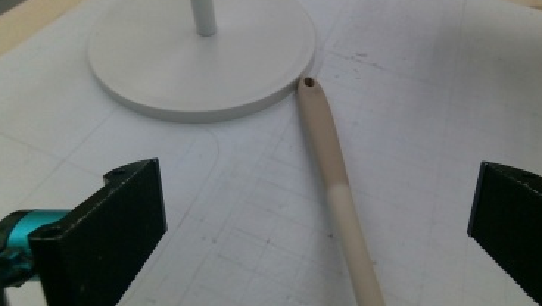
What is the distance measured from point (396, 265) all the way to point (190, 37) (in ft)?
0.837

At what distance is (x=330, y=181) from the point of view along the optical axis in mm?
202

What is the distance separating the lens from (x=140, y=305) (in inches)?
7.07

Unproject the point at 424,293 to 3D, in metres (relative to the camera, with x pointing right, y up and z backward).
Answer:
(0.091, -0.083, -0.184)

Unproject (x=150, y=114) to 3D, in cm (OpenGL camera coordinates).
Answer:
(-9.3, 3.0, -25.4)

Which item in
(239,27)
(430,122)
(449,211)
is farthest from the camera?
(239,27)

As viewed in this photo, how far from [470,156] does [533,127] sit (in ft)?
0.249

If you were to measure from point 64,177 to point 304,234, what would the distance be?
169 millimetres

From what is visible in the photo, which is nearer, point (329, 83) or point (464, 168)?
point (464, 168)

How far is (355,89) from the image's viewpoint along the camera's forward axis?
0.921ft

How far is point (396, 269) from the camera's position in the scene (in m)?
0.191

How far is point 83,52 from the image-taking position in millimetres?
301

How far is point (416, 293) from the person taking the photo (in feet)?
0.602

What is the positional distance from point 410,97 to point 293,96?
4.05 inches

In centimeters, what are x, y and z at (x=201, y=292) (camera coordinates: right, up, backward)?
(-4.0, -8.0, -18.4)

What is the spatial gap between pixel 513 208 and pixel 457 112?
22.4 cm

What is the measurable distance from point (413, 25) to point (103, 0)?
0.336 meters

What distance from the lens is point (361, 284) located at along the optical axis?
176 mm

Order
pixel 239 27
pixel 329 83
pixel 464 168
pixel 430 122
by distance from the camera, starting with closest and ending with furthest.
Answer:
pixel 464 168 < pixel 430 122 < pixel 329 83 < pixel 239 27

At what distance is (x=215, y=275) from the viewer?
0.620ft

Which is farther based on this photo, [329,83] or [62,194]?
[329,83]

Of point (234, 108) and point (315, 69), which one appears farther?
point (315, 69)

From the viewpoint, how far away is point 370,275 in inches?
7.03
